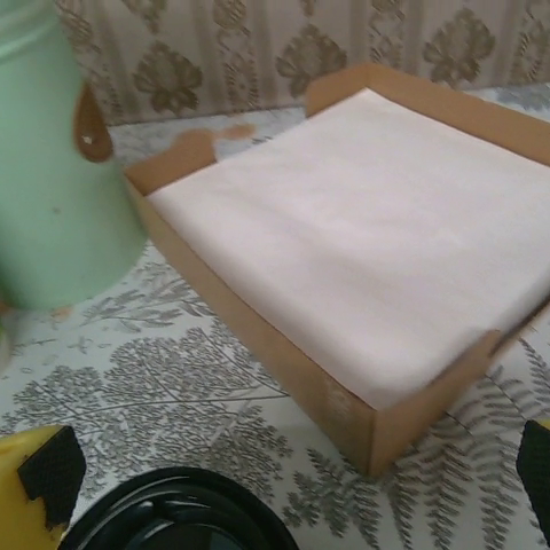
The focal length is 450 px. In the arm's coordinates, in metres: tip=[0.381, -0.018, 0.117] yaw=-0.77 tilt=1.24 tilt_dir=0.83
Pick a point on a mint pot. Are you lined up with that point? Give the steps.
Mint pot: at (18, 149)
Spot straight below the gripper: below the picture
Gap right in the picture ~ -0.129 m
Gap up in the picture ~ 0.147 m
Picture right, in the arm's axes = (cos(yaw), sin(yaw)) = (cos(-0.77), sin(-0.77)) = (0.718, -0.696)
Picture up, in the arm's axes = (-sin(yaw), cos(yaw)) = (0.696, 0.718)
Move = gap right * picture right + gap up * picture up = -0.129 * (0.718, -0.696) + 0.147 * (0.696, 0.718) = (0.010, 0.195) m
Goal = tip + move = (0.381, -0.018) + (0.010, 0.195) = (0.391, 0.177) m
Length of the move = sqrt(0.010**2 + 0.195**2) = 0.195 m
Lined up (within 0.02 m)? 0.195 >= 0.02, so no
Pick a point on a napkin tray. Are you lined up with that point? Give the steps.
Napkin tray: at (305, 390)
Spot straight below the gripper: below the picture
Gap right in the picture ~ -0.003 m
Gap up in the picture ~ 0.059 m
Picture right, in the arm's axes = (cos(yaw), sin(yaw)) = (cos(-0.77), sin(-0.77)) = (0.718, -0.696)
Picture up, in the arm's axes = (-sin(yaw), cos(yaw)) = (0.696, 0.718)
Move = gap right * picture right + gap up * picture up = -0.003 * (0.718, -0.696) + 0.059 * (0.696, 0.718) = (0.039, 0.044) m
Goal = tip + move = (0.381, -0.018) + (0.039, 0.044) = (0.420, 0.026) m
Length of the move = sqrt(0.039**2 + 0.044**2) = 0.059 m
Lined up (within 0.02 m)? 0.059 >= 0.02, so no
